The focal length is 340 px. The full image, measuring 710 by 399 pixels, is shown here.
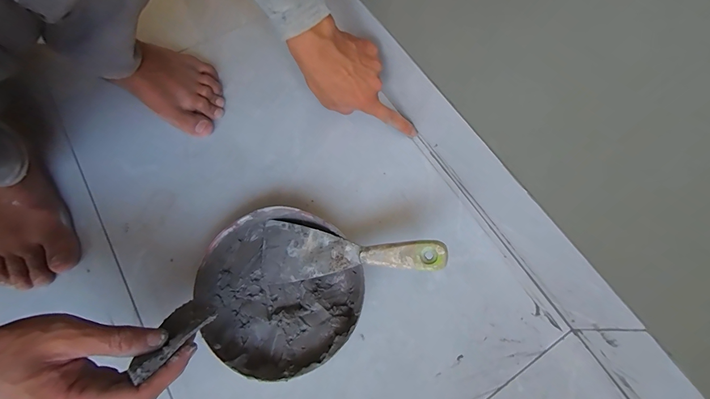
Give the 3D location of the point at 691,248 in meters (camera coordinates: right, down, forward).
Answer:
(0.243, 0.035, 0.243)

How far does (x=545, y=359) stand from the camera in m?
0.371

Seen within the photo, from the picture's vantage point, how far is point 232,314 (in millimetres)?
366

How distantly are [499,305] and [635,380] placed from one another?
136mm

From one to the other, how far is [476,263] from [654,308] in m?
0.163

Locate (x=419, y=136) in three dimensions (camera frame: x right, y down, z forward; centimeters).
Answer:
(8.8, -8.6, 45.6)

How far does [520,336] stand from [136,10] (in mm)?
497

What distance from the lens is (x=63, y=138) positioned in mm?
448

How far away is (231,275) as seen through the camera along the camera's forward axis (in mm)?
384

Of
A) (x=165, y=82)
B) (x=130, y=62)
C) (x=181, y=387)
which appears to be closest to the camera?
(x=181, y=387)

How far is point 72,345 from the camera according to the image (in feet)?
0.760

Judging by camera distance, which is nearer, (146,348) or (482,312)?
(146,348)

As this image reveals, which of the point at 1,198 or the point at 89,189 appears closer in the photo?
the point at 1,198

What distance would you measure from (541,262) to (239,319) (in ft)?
1.100

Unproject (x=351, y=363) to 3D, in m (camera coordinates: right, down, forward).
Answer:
(-0.003, 0.176, 0.360)

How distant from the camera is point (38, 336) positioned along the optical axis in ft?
0.751

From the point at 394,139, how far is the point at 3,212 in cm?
45.8

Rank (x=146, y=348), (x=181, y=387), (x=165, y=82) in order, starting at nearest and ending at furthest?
1. (x=146, y=348)
2. (x=181, y=387)
3. (x=165, y=82)

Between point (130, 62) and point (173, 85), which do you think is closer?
point (130, 62)

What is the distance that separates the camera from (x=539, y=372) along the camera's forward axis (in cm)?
36.7

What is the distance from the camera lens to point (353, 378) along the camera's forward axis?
13.98 inches

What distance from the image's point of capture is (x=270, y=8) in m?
0.338

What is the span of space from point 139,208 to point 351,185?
263 millimetres
